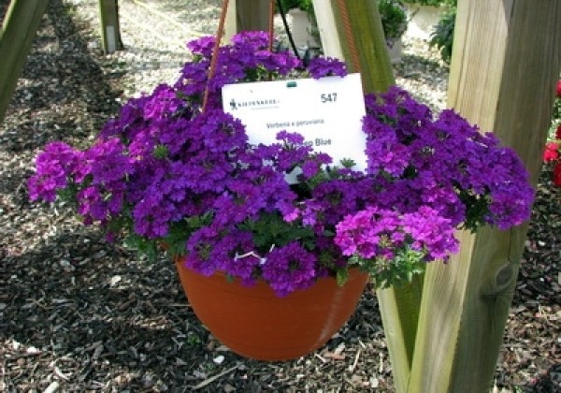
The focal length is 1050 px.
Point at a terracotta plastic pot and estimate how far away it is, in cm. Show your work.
Pixel: (271, 312)
Edges: (191, 305), (348, 316)
Size in pixels = sqrt((348 - 191)^2 + (316 - 305)^2) = 157 px
True size ≈ 22.0 cm
Depth = focal length * true size / size in pixels = 1050 * 22.0 / 157 = 147.1 cm
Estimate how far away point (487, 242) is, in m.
1.624
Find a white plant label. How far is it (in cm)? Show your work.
Pixel: (304, 113)
Edges: (223, 96), (360, 124)
Size in pixels = sqrt((360 - 223)^2 + (124 - 96)^2) = 140 px
True size ≈ 19.1 cm
Depth = focal length * true size / size in pixels = 1050 * 19.1 / 140 = 143.2 cm
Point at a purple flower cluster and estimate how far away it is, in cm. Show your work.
Pixel: (253, 193)
Edges: (36, 167), (530, 193)
Size in pixels = sqrt((530 - 36)^2 + (193 - 167)^2) = 495 px
True size ≈ 65.7 cm
Depth = focal length * true size / size in pixels = 1050 * 65.7 / 495 = 139.4 cm
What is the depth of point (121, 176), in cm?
138.6
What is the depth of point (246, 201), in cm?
133.5
